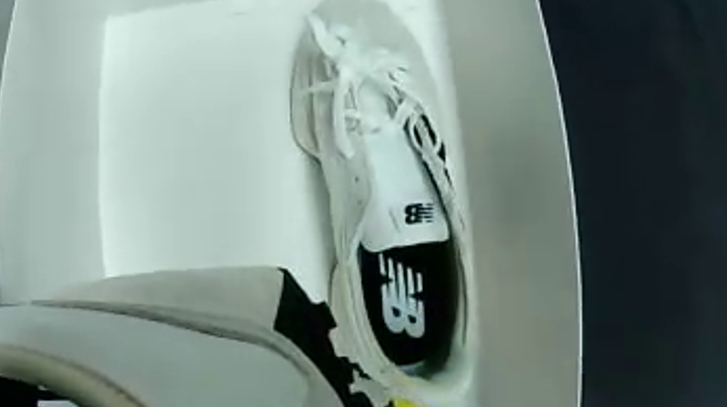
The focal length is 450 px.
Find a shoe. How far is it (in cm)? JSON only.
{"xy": [362, 91], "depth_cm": 25.7}
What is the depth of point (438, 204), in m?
0.254
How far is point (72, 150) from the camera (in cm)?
26.7
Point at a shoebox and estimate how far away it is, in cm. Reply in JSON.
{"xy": [148, 154], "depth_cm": 31.9}
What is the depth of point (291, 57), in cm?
33.6
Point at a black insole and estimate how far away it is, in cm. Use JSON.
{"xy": [408, 284], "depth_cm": 30.3}
